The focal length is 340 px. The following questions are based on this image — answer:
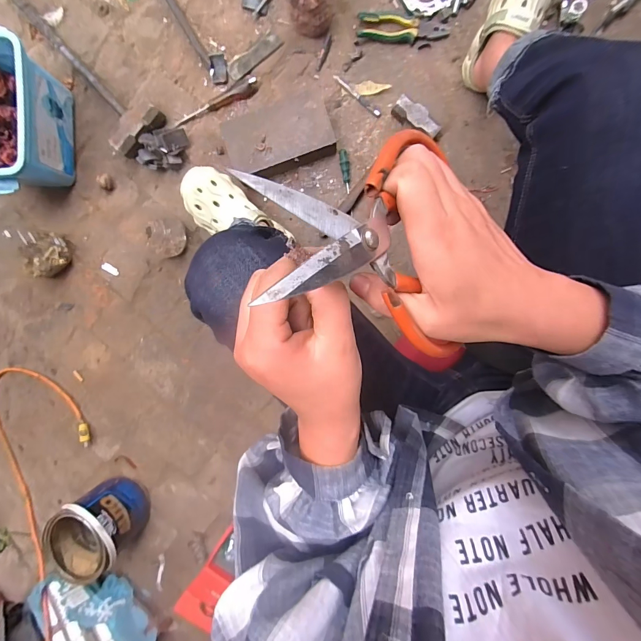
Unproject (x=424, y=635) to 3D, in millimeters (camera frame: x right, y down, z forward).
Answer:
(55, 166, 181)

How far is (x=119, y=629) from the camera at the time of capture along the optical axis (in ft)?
2.760

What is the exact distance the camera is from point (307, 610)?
231mm

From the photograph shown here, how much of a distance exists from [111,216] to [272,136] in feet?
1.389

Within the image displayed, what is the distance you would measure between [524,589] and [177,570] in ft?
3.283

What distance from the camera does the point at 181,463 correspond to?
862 millimetres

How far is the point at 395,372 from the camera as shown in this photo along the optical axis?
41.4cm

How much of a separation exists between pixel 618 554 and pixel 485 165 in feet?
2.385

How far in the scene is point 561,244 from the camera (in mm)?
358

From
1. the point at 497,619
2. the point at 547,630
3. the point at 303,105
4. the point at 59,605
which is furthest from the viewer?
the point at 59,605

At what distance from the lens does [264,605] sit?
0.785 feet

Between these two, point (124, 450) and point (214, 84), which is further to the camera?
point (124, 450)

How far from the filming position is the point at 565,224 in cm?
34.9

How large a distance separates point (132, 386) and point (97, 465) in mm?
224

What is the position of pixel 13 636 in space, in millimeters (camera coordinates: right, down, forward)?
(-732, 752, 817)

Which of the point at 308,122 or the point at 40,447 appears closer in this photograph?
the point at 308,122

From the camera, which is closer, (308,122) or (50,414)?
(308,122)

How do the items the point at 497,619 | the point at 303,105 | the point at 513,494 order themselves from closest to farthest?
the point at 497,619 → the point at 513,494 → the point at 303,105

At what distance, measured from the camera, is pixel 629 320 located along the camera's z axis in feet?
0.683

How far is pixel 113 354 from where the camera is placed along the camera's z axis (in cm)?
84.8

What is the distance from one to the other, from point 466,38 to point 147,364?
0.984m

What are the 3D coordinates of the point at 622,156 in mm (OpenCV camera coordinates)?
(270, -146, 306)

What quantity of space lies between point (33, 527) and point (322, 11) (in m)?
1.392
